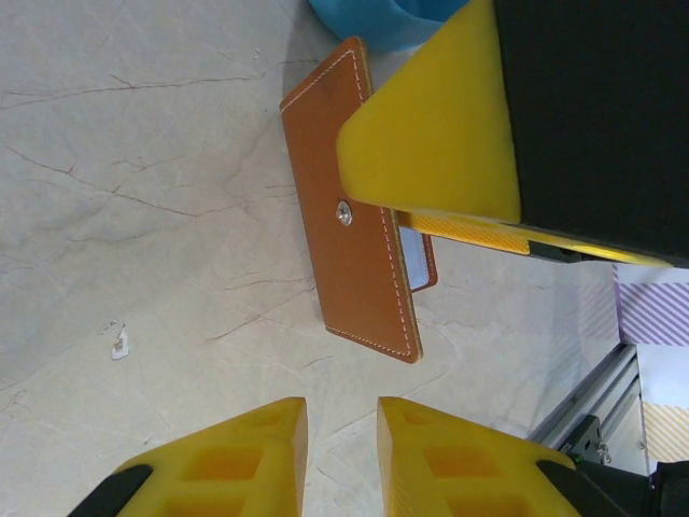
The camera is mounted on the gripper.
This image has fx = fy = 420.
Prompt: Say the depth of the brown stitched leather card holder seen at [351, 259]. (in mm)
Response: 163 millimeters.

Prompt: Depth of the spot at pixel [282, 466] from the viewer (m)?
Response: 0.063 meters.

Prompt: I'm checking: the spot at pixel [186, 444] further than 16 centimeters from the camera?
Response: No.

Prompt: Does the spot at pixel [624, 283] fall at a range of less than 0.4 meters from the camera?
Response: No.

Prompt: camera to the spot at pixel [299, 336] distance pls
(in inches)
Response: 7.8 inches.

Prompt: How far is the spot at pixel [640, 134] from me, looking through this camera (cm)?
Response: 5.8 centimeters.

